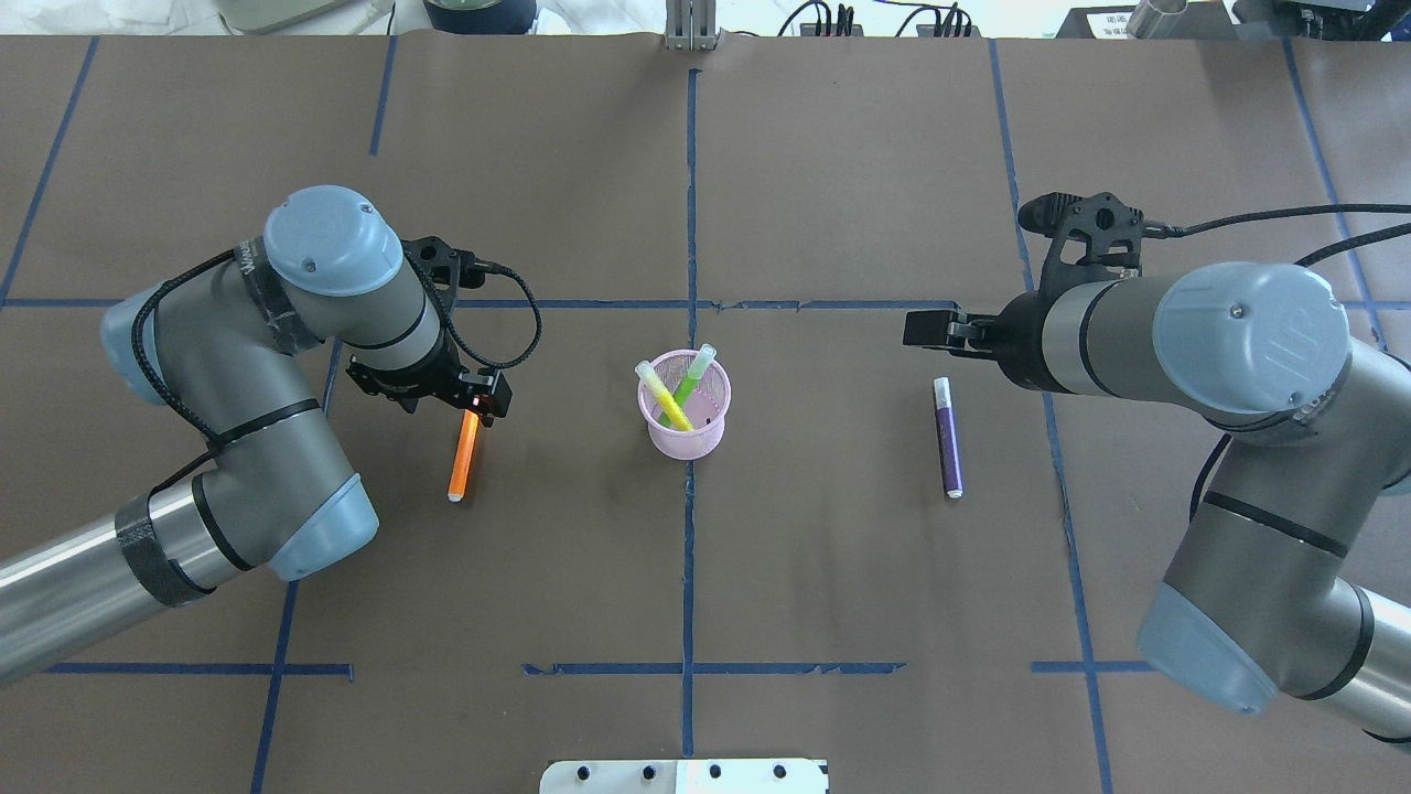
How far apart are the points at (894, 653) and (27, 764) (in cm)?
82.1
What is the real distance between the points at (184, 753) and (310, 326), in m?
0.477
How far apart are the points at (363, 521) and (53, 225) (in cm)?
72.8
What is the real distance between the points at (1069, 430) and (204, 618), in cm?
92.0
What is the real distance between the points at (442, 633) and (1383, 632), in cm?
72.7
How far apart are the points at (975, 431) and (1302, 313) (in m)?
0.481
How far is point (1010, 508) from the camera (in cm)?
81.8
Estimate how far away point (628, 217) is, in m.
0.938
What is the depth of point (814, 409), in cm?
85.4
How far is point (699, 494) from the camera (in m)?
0.819
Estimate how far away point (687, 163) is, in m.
0.969
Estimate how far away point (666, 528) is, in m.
0.801
